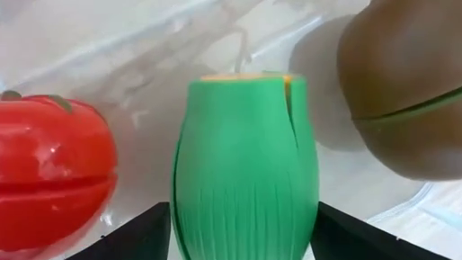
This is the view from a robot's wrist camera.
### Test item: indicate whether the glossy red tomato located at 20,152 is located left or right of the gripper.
Left.

